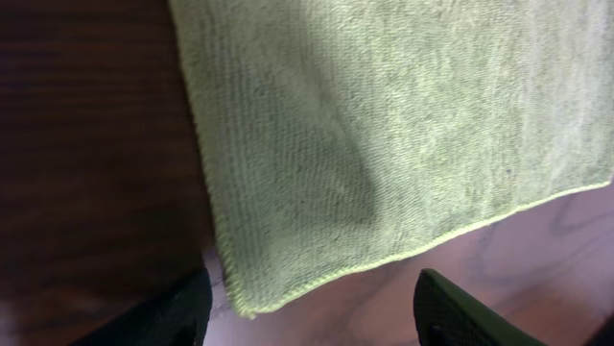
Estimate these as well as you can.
the surface at (33, 255) range from camera - 7.5 cm
line length the surface at (500, 185) to the surface at (145, 50) - 18.2 cm
camera range to the surface at (138, 311) - 6.5 cm
depth to the surface at (500, 185) - 17.5 cm
distance from camera to the surface at (145, 50) - 8.0 cm
estimated depth of the surface at (437, 15) - 13.0 cm
the surface at (413, 237) camera depth - 14.3 cm
